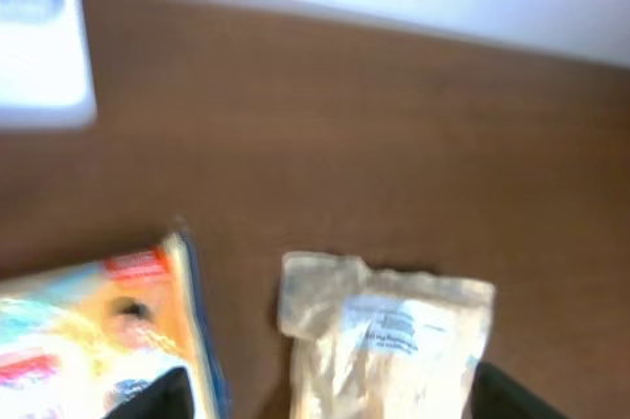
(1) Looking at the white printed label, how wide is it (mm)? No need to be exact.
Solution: about 33 mm
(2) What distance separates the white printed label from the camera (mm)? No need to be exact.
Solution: about 266 mm
